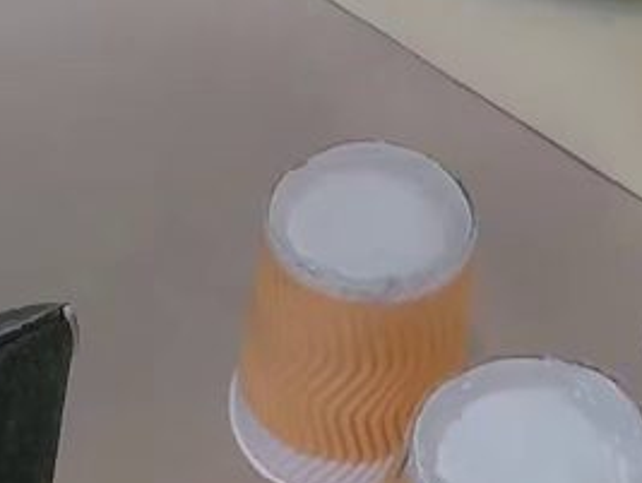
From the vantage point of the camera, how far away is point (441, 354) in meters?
0.24

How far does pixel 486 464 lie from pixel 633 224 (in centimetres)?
20.3

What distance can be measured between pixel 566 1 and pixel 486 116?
0.345 ft

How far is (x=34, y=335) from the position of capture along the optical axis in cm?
8.8

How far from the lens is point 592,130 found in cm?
40.3

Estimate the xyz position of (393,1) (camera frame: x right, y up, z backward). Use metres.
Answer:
(0.035, 0.115, -0.464)

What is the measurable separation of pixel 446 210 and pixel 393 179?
1.7cm

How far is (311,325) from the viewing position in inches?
9.12

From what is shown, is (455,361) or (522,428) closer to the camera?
(522,428)

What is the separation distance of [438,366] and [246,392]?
0.06 m

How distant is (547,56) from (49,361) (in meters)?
0.38

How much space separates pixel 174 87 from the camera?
0.40 m

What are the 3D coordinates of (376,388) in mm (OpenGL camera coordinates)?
(14, -37, -240)

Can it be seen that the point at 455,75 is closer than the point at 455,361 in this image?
No

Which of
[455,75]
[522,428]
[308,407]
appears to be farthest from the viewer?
[455,75]

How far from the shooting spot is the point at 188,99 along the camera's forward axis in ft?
1.31

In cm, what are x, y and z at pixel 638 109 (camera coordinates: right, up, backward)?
(13.7, 5.7, -41.6)

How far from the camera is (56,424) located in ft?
0.30

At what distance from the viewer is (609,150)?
1.294 ft

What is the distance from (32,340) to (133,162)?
28.7cm

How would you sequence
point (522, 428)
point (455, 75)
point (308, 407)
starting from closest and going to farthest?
point (522, 428) → point (308, 407) → point (455, 75)

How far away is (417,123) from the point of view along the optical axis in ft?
1.31

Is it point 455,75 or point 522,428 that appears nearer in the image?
point 522,428
